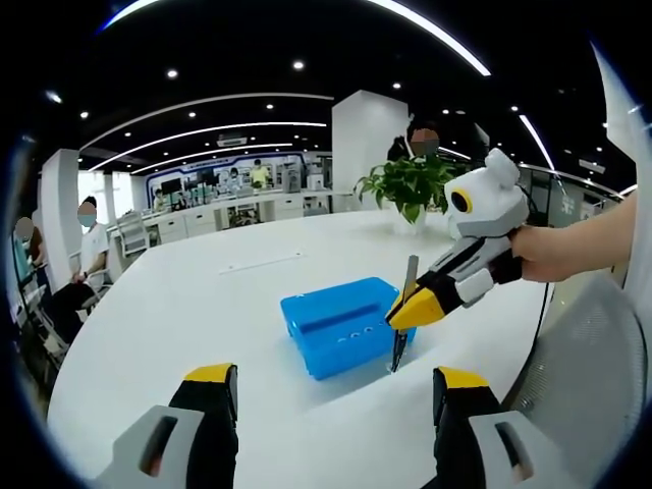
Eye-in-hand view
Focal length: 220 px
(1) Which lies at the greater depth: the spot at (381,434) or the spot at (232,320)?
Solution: The spot at (232,320)
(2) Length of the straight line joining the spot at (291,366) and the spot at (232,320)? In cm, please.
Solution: About 15.1 centimeters
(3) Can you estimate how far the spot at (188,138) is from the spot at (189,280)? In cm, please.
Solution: About 565.1 centimeters
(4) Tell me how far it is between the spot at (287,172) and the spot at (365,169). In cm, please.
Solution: About 116.4 centimeters
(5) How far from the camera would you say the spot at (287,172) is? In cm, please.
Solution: About 298.7 centimeters
